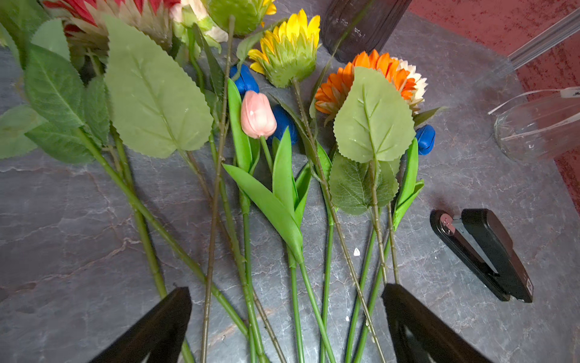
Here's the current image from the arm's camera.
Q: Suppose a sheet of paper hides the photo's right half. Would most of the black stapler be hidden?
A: Yes
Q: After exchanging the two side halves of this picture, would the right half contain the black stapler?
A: No
